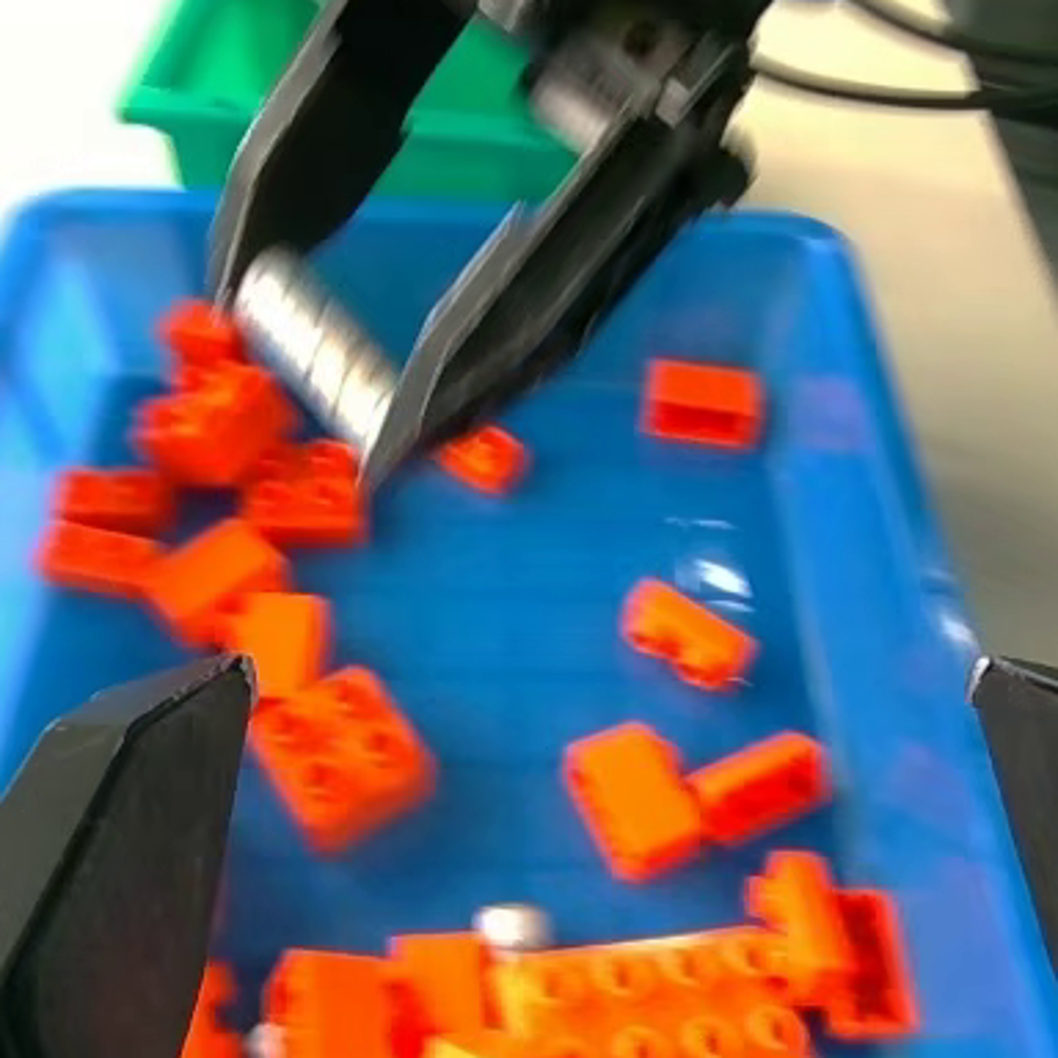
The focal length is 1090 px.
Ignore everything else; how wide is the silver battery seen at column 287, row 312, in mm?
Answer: 16 millimetres
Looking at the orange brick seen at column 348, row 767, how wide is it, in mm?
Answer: 30 millimetres
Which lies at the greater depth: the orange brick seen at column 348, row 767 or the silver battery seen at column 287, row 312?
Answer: the orange brick
